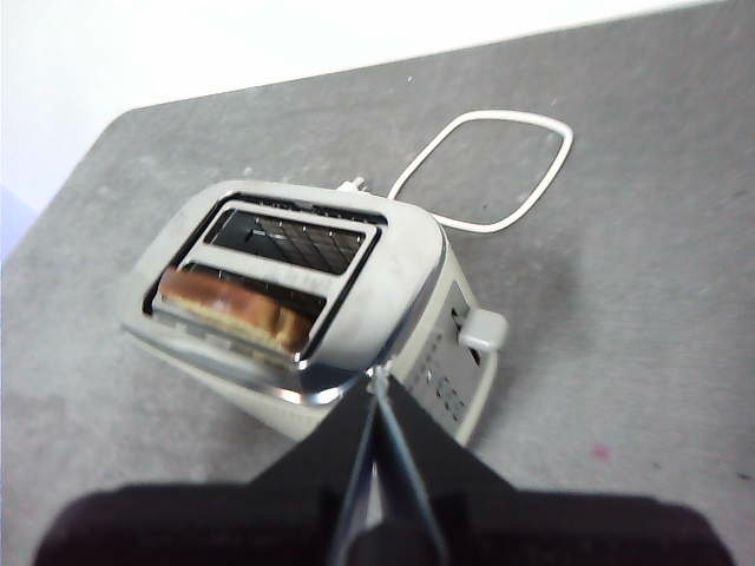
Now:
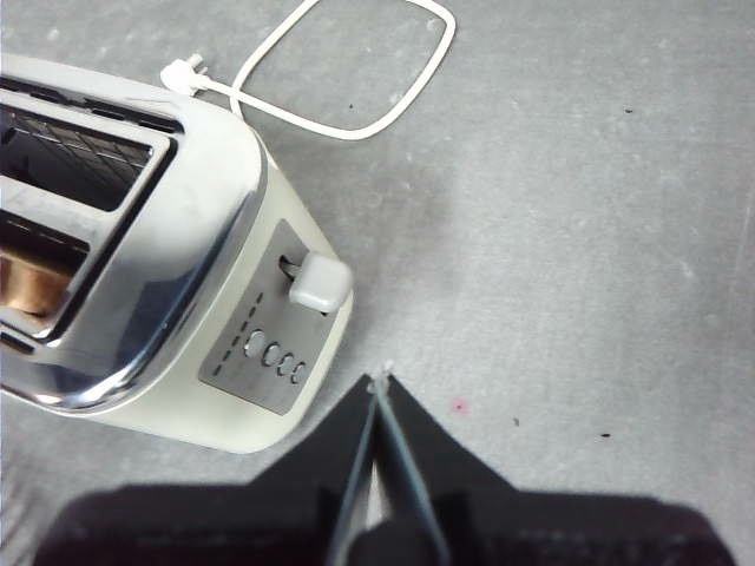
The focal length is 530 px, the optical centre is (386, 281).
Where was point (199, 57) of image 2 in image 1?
[361, 178]
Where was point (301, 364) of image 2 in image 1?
[460, 404]
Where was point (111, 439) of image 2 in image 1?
hidden
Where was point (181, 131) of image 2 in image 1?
[383, 222]
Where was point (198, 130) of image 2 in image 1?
[396, 220]
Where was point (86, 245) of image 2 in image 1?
[324, 298]
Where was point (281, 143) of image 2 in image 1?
hidden
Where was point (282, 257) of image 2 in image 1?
[453, 310]
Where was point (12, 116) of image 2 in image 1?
[256, 220]
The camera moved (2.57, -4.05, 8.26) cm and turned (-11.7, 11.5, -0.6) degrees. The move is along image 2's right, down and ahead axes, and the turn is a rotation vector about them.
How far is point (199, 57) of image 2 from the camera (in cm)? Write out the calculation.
In image 1: (361, 178)
Lens distortion: small
With the camera's turn undone = (361, 178) rotated by (11.7, -11.5, 0.6) degrees = (248, 53)
Disparity in x = 248 - 199 = 49 px
Pixels from centre = 248 - 386 = -138 px
Depth = (focal length * move right - pixels from centre * move ahead) / disparity = (530 * 2.57 - (-138) * 8.26) / 49 = (1362.1 - (-1139.88)) / 49 = 2501.98 / 49 = 51.1 cm
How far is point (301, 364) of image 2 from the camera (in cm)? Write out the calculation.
In image 1: (460, 404)
Lens distortion: small
With the camera's turn undone = (460, 404) rotated by (11.7, -11.5, 0.6) degrees = (352, 293)
Disparity in y = 293 - 364 = -71 px
Pixels from centre = 293 - 281 = 12 px
Depth = (focal length * move down - pixels from centre * move ahead) / disparity = (530 * (-4.05) - 12 * 8.26) / (-71) = (-2146.5 - 99.12) / (-71) = -2245.62 / (-71) = 31.6 cm
